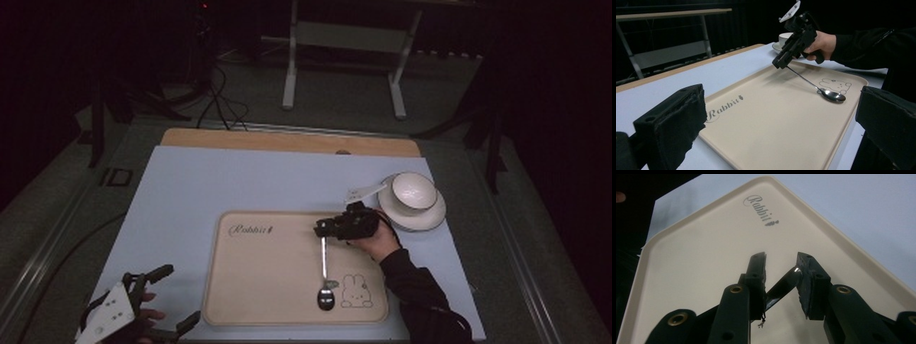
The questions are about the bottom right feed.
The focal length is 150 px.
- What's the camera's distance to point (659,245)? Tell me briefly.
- The z-distance from the camera to point (659,245) is 28.4 centimeters.
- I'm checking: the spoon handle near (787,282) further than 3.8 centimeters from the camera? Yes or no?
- Yes
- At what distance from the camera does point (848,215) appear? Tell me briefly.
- From the viewpoint of this photo, point (848,215) is 18.0 centimeters away.
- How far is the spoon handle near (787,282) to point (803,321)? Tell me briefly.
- The spoon handle near (787,282) and point (803,321) sit about 5.5 centimeters from each other.
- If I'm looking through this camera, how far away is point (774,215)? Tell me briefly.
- In camera coordinates, point (774,215) has a depth of 22.2 centimeters.
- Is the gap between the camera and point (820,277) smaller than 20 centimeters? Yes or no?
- Yes
